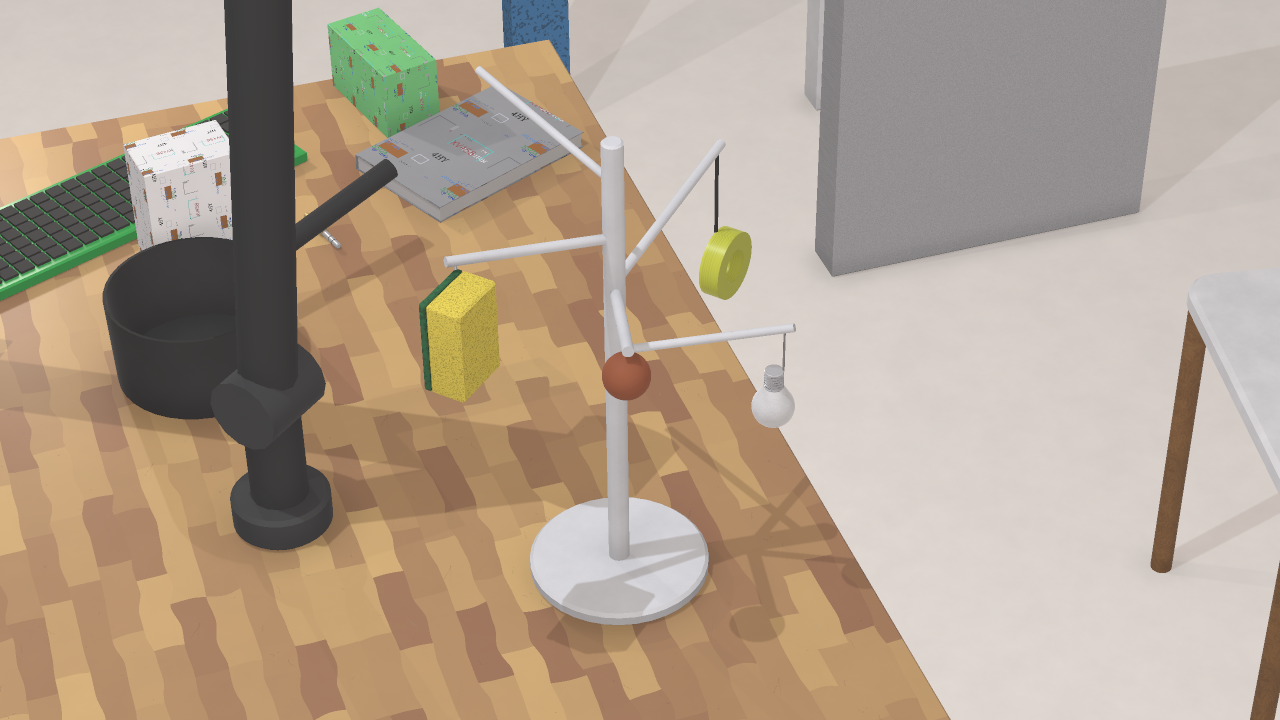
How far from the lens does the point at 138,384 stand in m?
2.57

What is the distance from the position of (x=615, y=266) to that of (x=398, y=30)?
0.87 m

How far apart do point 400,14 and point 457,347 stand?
2.65 m

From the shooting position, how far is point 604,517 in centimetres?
243.7

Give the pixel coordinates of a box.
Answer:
(383, 71)

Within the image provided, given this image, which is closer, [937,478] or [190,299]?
[190,299]

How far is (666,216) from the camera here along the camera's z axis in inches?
88.93

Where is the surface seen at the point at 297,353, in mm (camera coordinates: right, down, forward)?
(-297, -6, 2333)

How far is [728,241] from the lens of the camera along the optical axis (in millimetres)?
2362

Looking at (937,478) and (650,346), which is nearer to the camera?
(650,346)

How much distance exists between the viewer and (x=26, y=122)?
14.473ft

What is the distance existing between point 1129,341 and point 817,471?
0.55 meters

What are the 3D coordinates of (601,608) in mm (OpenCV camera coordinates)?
(-34, 217, 2343)

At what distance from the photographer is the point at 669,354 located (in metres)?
2.65

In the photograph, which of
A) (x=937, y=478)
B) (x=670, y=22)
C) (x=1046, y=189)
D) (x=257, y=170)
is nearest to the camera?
(x=257, y=170)

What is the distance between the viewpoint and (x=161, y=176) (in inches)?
102.33

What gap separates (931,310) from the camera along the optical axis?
3.99 meters

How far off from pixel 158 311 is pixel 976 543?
1.33 metres
